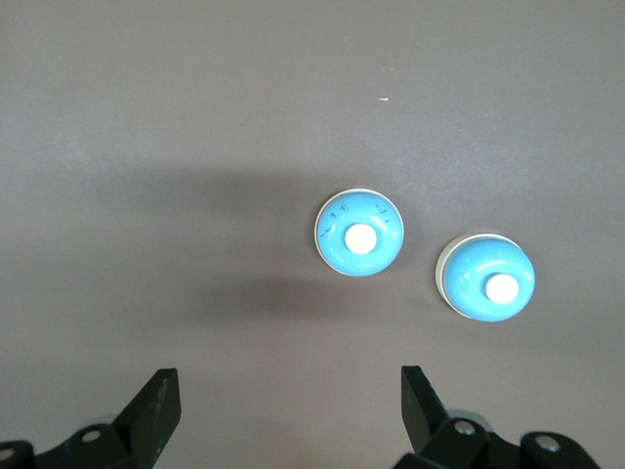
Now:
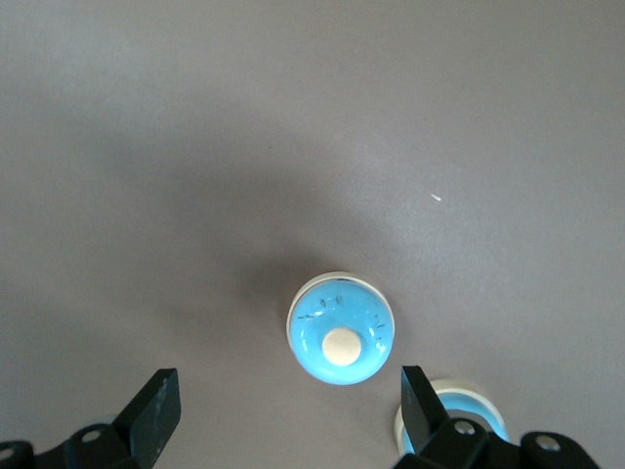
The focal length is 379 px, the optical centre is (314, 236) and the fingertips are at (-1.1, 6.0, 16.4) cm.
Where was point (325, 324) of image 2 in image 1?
[342, 229]
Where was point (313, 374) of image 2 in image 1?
[353, 273]
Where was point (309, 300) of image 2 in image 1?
[323, 219]
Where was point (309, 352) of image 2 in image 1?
[340, 256]
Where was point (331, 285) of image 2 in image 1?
[335, 201]
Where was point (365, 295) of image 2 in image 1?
[362, 195]
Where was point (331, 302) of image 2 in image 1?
[339, 212]
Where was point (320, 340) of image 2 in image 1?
[343, 242]
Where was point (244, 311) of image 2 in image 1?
[283, 257]
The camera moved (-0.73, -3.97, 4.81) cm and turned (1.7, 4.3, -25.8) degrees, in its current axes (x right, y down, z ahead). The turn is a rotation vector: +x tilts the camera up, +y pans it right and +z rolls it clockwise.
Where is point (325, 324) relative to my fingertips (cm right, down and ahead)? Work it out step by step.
Same point in image 1: (342, 229)
Lens distortion: small
Without the rotation = (342, 229) rotated by (-1.7, -4.3, 25.8) degrees = (312, 246)
Parallax in y = 246 - 324 = -78 px
Pixels from centre = 246 - 236 = 10 px
Depth = (focal length * move down - pixels from centre * move ahead) / parallax = (379 * (-3.97) - 10 * 4.81) / (-78) = (-1504.63 - 48.1) / (-78) = -1552.73 / (-78) = 19.9 cm
Right of the camera = (x - centre x) * depth / focal length = (325 - 314) * 19.9 / 379 = 0.6 cm
Down from the camera = (y - centre y) * depth / focal length = (324 - 236) * 19.9 / 379 = 4.6 cm
Offset = (right, down, depth) - fingertips = (0.6, 4.6, 19.9) - (-1.1, 6.0, 16.4) = (1.7, -1.4, 3.5) cm
Between the fingers? no
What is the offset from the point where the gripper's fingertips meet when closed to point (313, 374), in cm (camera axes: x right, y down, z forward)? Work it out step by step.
Same point in image 1: (353, 273)
Lens distortion: small
Without the rotation = (353, 273) rotated by (-1.7, -4.3, 25.8) degrees = (303, 291)
Parallax in y = 291 - 374 = -83 px
Pixels from centre = 291 - 236 = 55 px
Depth = (focal length * move down - pixels from centre * move ahead) / parallax = (379 * (-3.97) - 55 * 4.81) / (-83) = (-1504.63 - 264.55) / (-83) = -1769.18 / (-83) = 21.3 cm
Right of the camera = (x - centre x) * depth / focal length = (313 - 314) * 21.3 / 379 = -0.1 cm
Down from the camera = (y - centre y) * depth / focal length = (374 - 236) * 21.3 / 379 = 7.8 cm
Offset = (right, down, depth) - fingertips = (-0.1, 7.8, 21.3) - (-1.1, 6.0, 16.4) = (1.0, 1.8, 4.9) cm
Between the fingers? no
